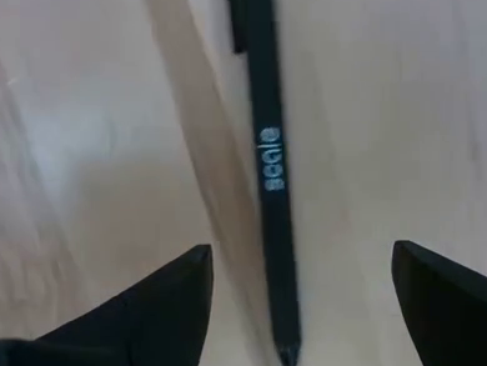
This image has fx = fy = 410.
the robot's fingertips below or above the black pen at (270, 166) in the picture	Below.
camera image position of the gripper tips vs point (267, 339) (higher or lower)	Higher.
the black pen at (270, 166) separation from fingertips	2.9 centimeters.
